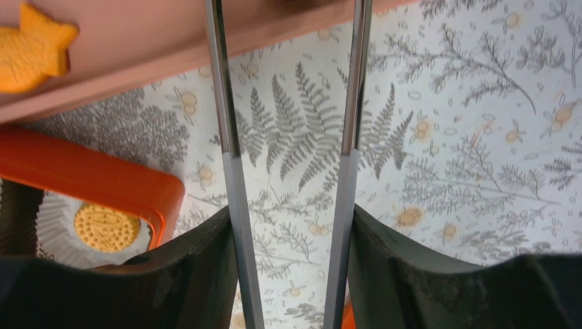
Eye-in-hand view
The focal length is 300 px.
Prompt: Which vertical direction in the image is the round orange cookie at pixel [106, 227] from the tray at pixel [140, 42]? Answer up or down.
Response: down

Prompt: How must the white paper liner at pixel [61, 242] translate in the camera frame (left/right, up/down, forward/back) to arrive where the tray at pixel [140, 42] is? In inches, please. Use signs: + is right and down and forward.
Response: (3.6, -5.5, -2.1)

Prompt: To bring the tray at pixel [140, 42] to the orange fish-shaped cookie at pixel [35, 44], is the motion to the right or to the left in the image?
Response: left

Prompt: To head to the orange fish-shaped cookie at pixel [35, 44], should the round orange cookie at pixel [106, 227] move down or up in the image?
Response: up

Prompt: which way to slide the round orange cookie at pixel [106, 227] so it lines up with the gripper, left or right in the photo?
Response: right

